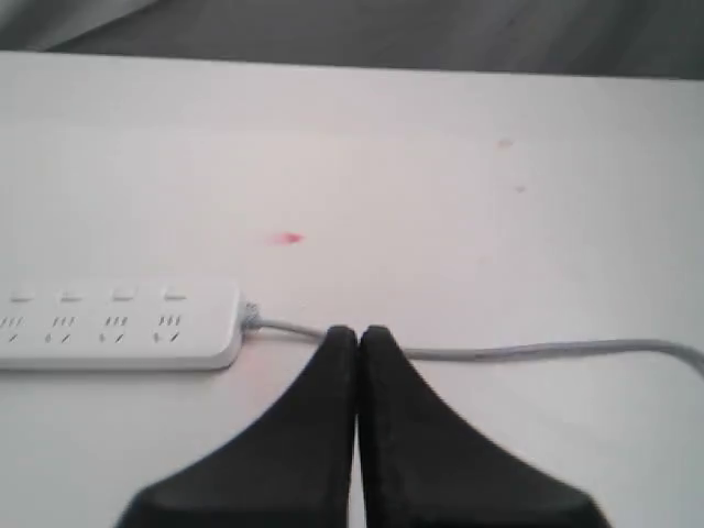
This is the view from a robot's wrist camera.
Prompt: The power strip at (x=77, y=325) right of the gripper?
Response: no

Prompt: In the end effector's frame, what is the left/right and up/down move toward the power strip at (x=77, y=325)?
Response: left by 20.5 cm and down by 13.0 cm

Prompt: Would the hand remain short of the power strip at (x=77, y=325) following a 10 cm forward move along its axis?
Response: yes

